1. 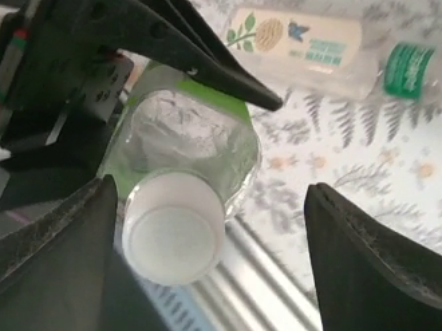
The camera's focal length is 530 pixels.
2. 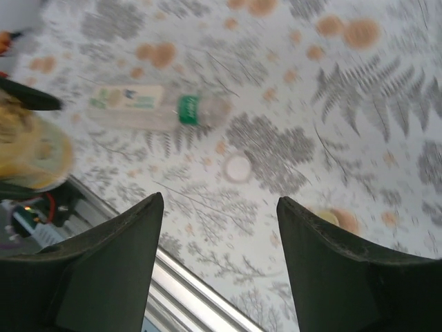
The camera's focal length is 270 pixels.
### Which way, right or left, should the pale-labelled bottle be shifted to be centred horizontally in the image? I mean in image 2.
Right

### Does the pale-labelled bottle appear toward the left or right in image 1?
Right

